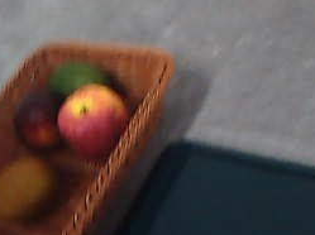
Q1. Is the red apple near <90, 117>'s width under 2 inches?
A1. No.

Q2. Need depth of the red apple near <90, 117> from the camera.
A2. I'd say 21.6 inches.

